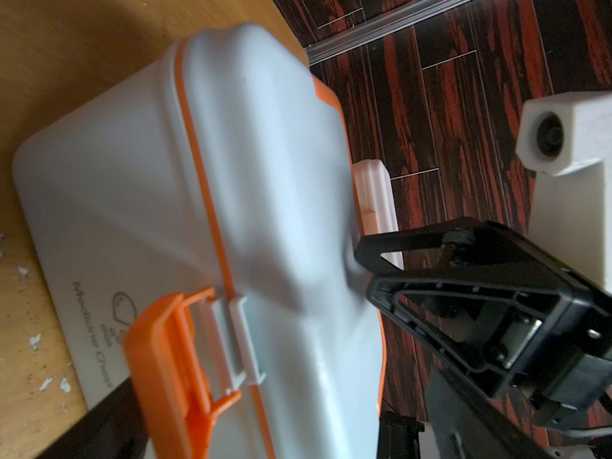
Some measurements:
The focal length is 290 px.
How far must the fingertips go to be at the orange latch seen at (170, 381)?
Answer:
Approx. 4.2 cm.
